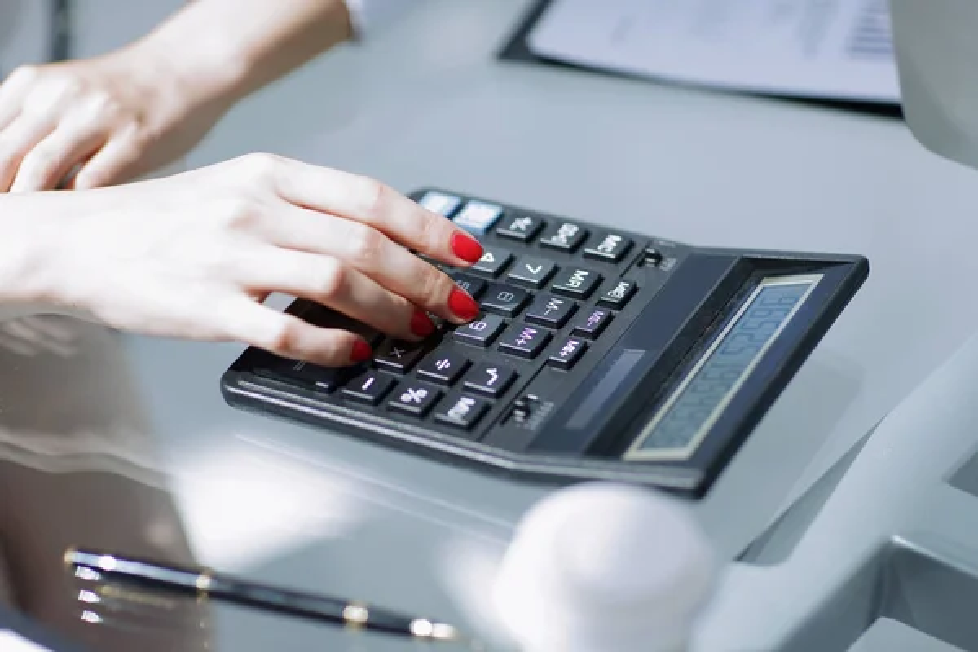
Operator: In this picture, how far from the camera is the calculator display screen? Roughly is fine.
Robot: Its depth is about 74 cm.
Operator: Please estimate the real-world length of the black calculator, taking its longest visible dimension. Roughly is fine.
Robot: 23 cm, roughly.
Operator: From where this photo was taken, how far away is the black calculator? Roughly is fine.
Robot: 75 cm, roughly.
